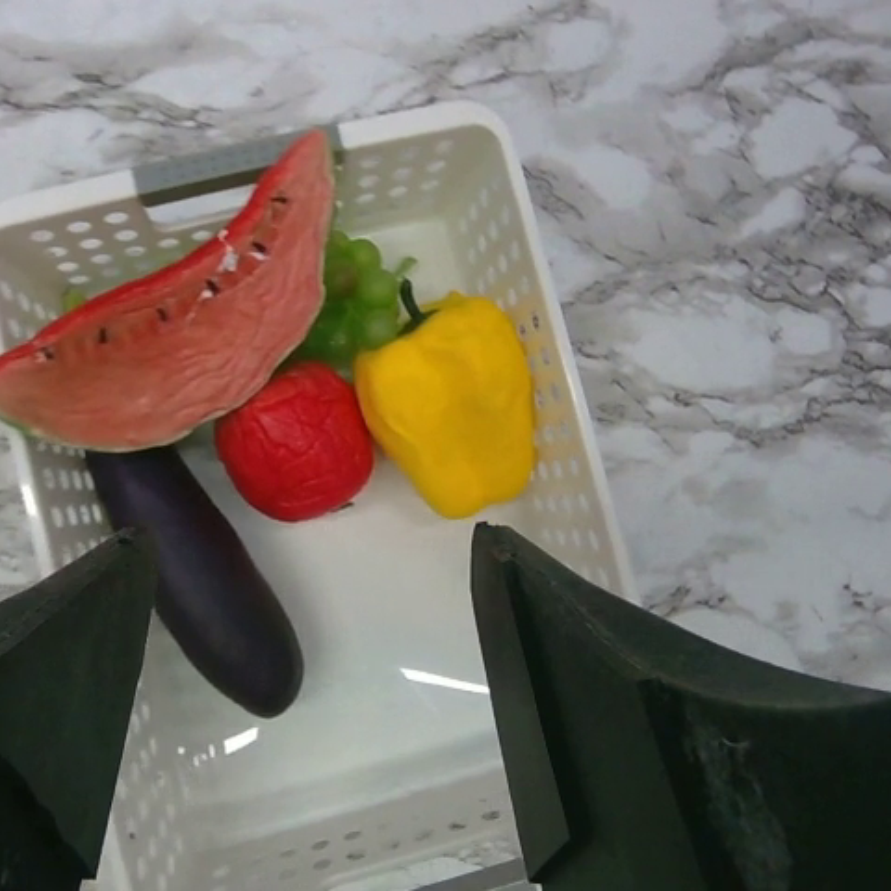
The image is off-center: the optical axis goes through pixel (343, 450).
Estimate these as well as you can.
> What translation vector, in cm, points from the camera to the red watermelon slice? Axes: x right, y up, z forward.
(-6.0, 3.9, 26.5)
